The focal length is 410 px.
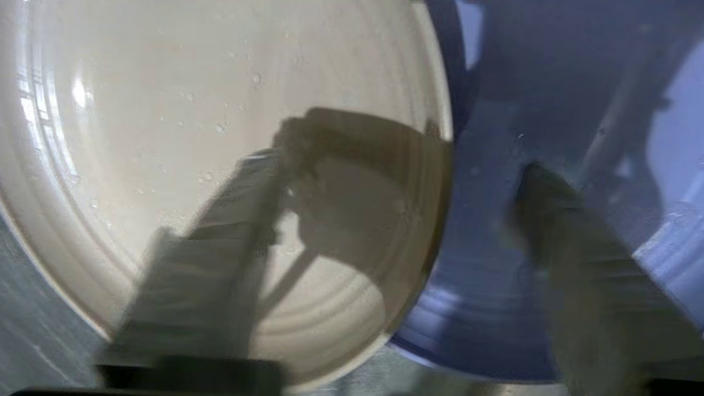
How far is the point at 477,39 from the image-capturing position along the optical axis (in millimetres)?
150

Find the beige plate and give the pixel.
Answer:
(195, 90)

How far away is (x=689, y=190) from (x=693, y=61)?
0.05 meters

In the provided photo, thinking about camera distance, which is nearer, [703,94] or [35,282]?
[703,94]

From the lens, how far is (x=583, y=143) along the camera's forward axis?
0.15 m

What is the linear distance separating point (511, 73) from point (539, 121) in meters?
0.02

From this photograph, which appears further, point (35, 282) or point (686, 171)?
point (35, 282)

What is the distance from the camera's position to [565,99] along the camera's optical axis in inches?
6.10

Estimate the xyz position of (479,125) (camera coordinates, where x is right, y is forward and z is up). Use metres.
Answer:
(0.049, 0.156, 0.028)

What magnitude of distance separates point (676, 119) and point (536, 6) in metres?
0.07

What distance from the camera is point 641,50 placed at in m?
0.14

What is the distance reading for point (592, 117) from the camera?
15.5 cm

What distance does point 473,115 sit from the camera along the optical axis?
0.511 feet

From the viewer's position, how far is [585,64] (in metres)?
0.15

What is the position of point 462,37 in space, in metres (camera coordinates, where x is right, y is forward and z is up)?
(0.041, 0.149, 0.059)

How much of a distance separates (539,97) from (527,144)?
0.060 feet

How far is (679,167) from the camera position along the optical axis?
0.15 meters
